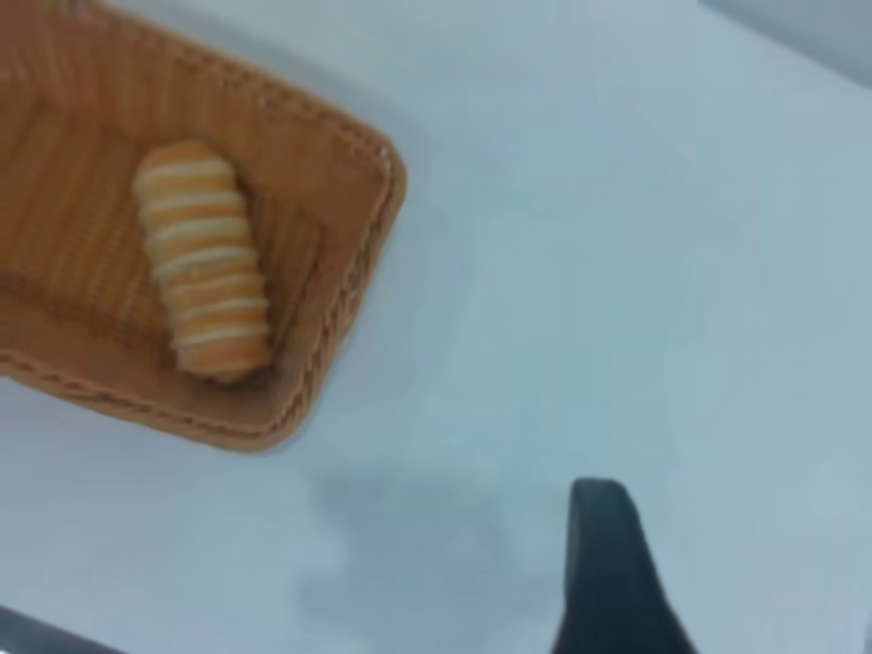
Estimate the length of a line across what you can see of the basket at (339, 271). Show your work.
Real size ≈ 21.4 cm
Edges: (80, 404), (220, 53)
Size in pixels = sqrt((220 - 80)^2 + (404 - 53)^2) = 378 px
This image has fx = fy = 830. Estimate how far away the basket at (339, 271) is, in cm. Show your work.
Distance from the camera = focal length * real size / size in pixels = 830 * 21.4 / 378 = 47.0 cm
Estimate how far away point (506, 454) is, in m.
0.559
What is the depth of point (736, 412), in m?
0.590
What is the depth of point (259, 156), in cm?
52.5
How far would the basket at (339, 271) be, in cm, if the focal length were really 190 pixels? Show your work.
Distance from the camera = focal length * real size / size in pixels = 190 * 21.4 / 378 = 10.8 cm
